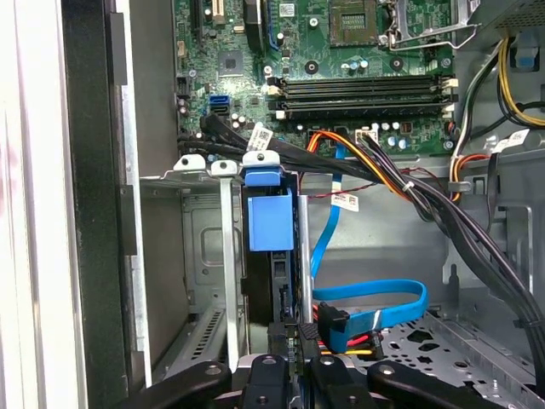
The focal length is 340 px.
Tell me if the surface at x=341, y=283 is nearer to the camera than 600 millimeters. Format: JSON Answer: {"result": true}
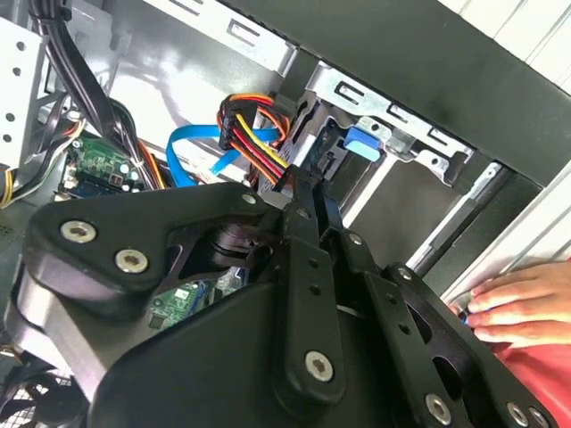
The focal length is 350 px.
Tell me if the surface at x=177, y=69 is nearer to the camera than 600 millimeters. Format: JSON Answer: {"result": true}
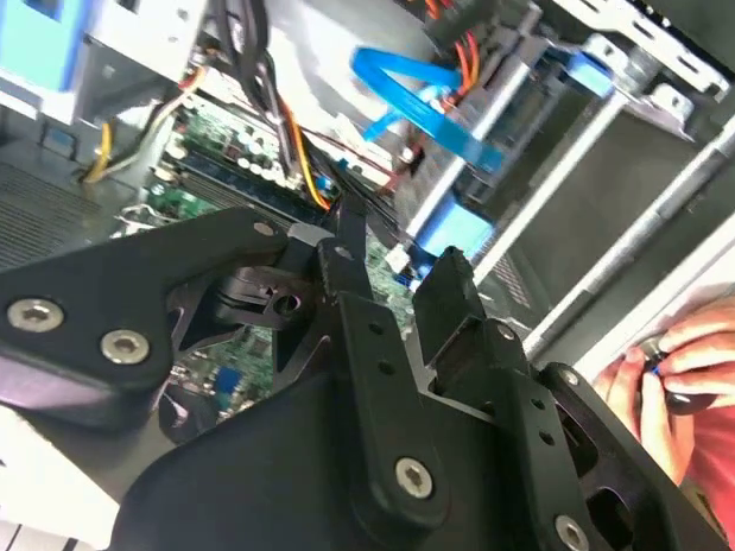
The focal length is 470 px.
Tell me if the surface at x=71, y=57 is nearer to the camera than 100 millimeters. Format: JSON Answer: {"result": false}
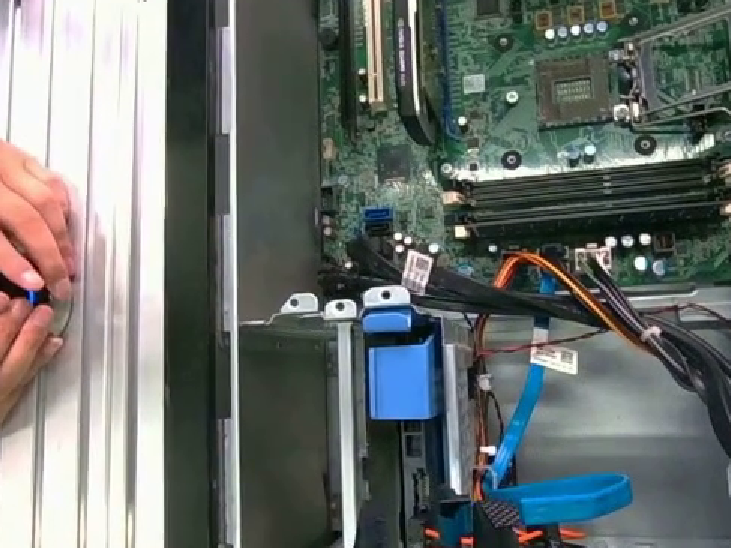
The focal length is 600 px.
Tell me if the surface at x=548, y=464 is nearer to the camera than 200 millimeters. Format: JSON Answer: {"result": false}
